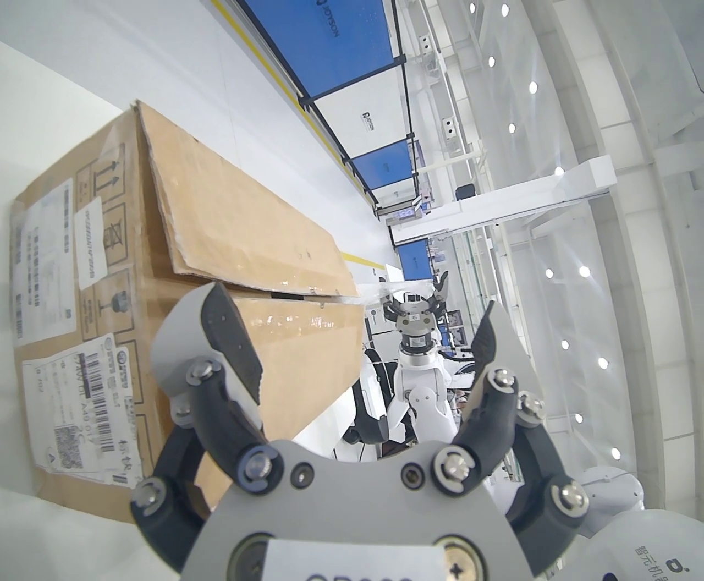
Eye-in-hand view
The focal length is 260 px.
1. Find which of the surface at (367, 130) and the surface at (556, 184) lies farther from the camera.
The surface at (556, 184), I'd say.
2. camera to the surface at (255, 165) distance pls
The depth is 5.6 ft.
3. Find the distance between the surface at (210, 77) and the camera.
Roughly 4.6 ft.
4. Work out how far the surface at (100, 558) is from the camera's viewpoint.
Close to 0.6 ft.
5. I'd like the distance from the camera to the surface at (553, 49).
13.5 ft from the camera.
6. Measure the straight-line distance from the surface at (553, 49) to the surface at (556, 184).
I get 7.6 ft.
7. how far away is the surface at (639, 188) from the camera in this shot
Approximately 12.3 ft.
